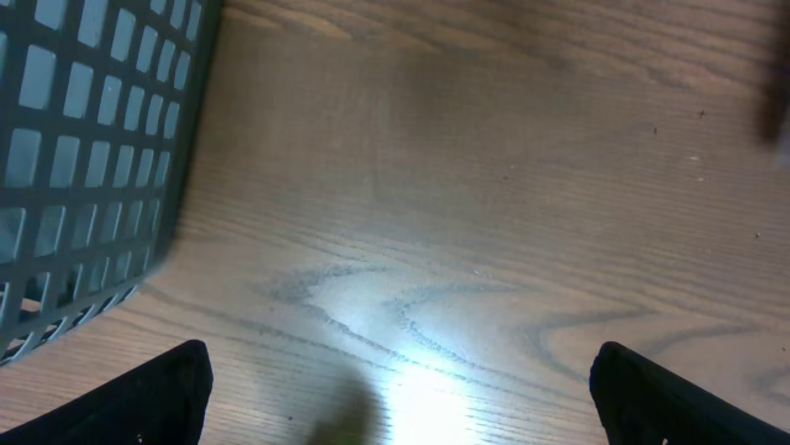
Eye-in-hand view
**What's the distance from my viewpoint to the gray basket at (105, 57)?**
210 millimeters

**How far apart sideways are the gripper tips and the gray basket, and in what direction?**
left: 154 millimeters

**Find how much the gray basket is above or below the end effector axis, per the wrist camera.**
up: 59 millimeters

